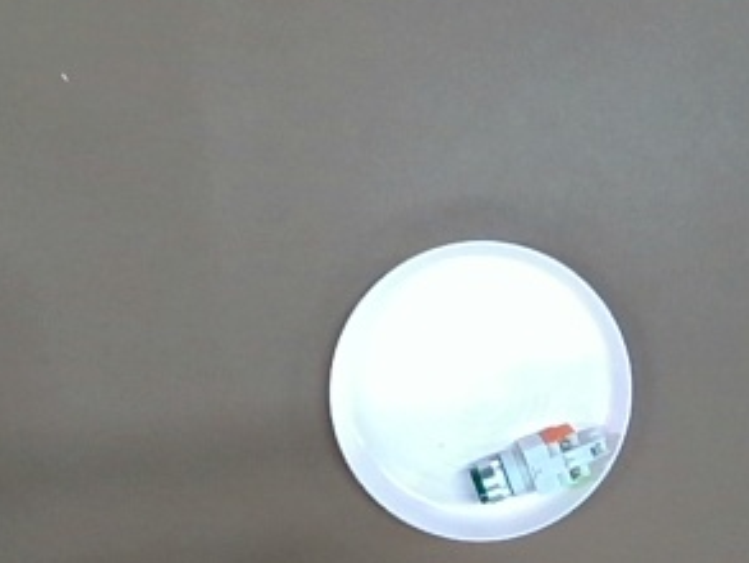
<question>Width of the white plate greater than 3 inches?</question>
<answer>yes</answer>
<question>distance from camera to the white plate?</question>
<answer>24.3 inches</answer>
